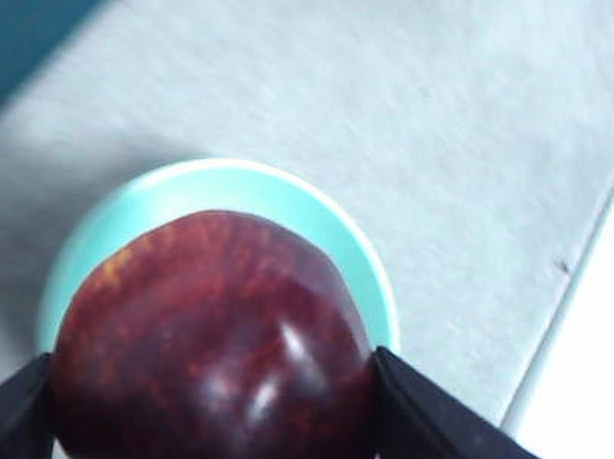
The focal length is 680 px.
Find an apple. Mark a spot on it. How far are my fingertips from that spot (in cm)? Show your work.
Where the fingertips would meet: pixel (222, 369), depth ~ 12.3 cm
Apple: pixel (213, 377), depth ~ 10.2 cm
Forward = object depth - fingertip depth = 10.2 - 12.3 = -2.1 cm
Right of the fingertips ~ -0.1 cm
Down from the fingertips ~ -0.4 cm
Distance = sqrt(forward**2 + right**2 + down**2) = sqrt((-2.1)**2 + (-0.1)**2 + (-0.4)**2) = 2.1 cm
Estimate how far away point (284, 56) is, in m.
0.33
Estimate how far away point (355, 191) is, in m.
0.32
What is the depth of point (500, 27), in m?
0.36
